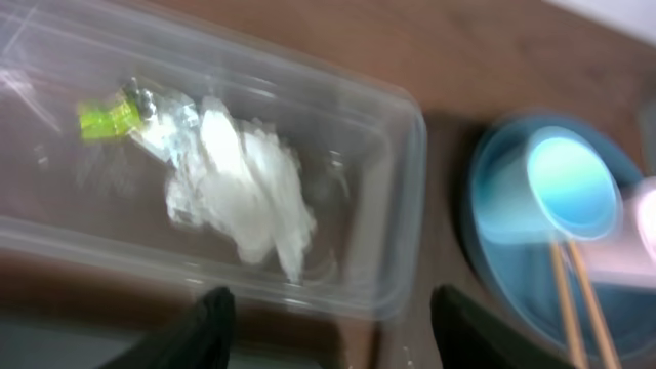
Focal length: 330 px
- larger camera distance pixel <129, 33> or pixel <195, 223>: pixel <195, 223>
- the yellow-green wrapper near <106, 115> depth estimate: 22.1cm
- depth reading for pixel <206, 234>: 24.8cm
